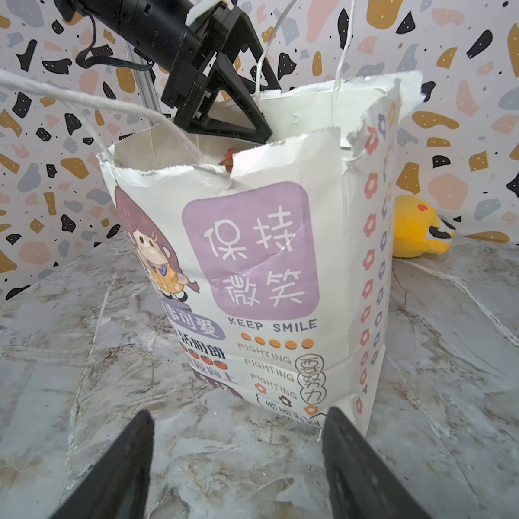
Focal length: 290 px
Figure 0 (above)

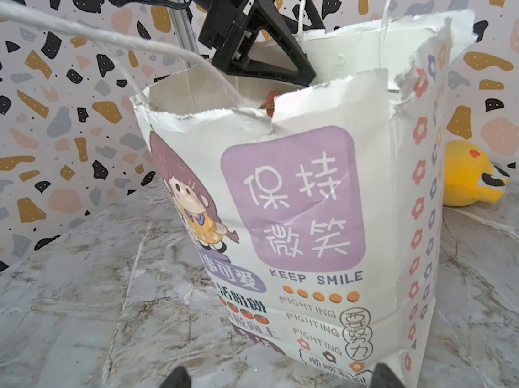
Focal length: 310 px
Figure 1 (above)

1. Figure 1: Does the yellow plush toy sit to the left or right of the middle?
right
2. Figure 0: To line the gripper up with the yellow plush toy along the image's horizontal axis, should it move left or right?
right
